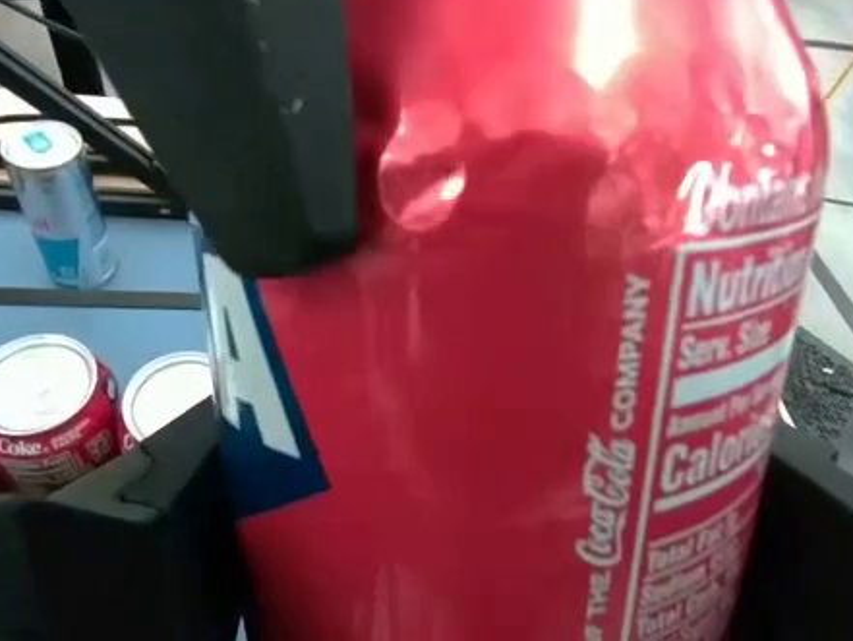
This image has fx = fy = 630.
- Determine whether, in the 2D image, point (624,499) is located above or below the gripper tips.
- In the 2D image, point (624,499) is below the gripper tips.
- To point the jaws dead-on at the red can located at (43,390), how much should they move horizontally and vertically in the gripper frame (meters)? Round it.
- It's 0.18 meters to the left and 0.09 meters down.
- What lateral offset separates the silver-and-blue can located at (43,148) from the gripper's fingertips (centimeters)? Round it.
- My estimate is 27 centimeters to the left.
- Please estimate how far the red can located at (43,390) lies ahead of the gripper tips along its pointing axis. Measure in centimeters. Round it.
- 16 centimeters forward.
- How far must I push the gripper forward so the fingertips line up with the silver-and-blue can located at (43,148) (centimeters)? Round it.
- 35 centimeters more.
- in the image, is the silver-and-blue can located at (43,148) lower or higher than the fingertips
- In the image, the silver-and-blue can located at (43,148) appears higher than the fingertips.
